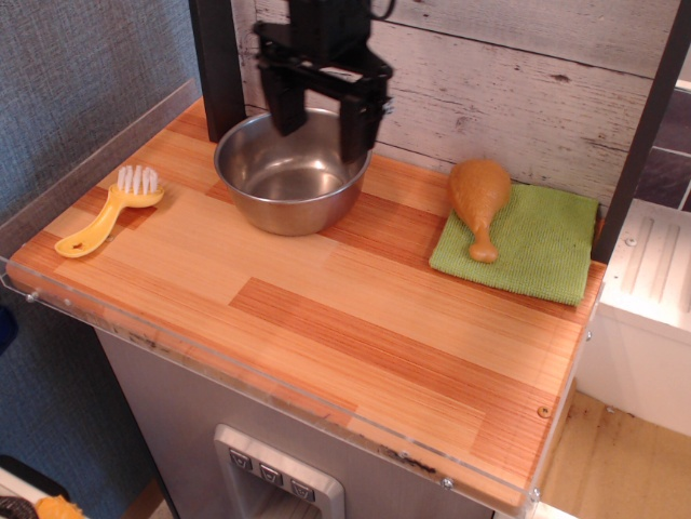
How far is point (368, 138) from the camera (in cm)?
41.8
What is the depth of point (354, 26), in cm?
38.1
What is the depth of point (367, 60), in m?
0.375
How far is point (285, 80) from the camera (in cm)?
41.5
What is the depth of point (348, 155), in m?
0.406
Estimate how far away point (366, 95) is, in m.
0.376
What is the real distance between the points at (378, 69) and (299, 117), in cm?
9.2
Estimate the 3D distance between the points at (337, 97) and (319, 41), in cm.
3.8
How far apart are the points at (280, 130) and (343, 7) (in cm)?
9.8
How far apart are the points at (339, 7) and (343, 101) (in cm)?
5.1
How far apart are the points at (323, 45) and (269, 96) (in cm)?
6.4
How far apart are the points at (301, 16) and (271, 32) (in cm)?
4.1
